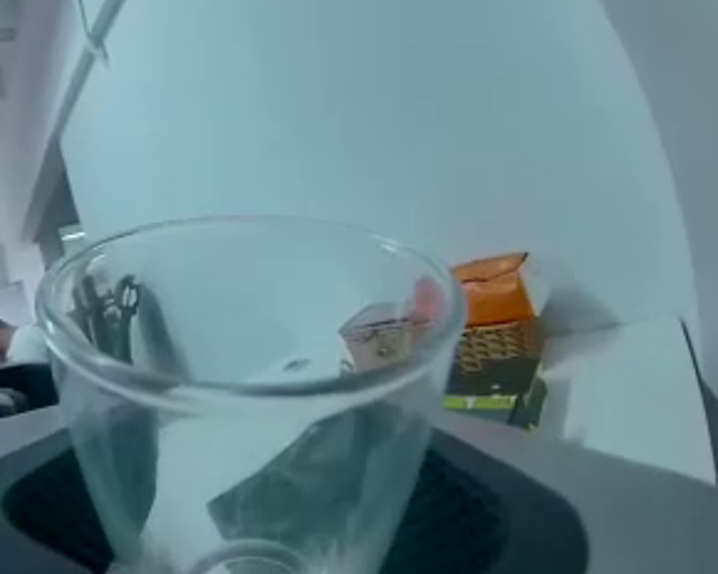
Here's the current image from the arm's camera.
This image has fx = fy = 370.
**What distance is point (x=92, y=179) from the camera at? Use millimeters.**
1459mm

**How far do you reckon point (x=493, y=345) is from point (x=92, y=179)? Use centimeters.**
183.3cm

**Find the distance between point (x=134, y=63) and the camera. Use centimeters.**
97.6cm

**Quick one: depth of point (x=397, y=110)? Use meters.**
0.621m

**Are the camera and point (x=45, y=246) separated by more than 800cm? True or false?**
false

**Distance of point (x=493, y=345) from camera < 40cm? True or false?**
false

